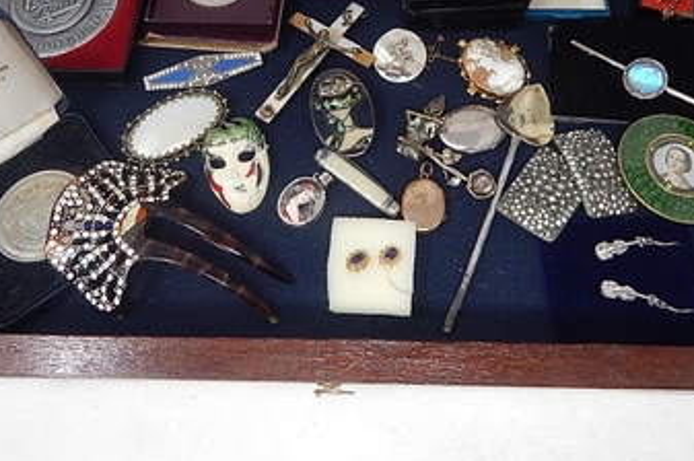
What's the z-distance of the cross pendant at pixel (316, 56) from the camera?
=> Depth: 0.528 metres.
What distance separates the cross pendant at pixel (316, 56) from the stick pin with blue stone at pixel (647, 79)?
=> Estimated: 0.160 metres.
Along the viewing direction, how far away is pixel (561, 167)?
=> Somewhere near 0.507 metres.
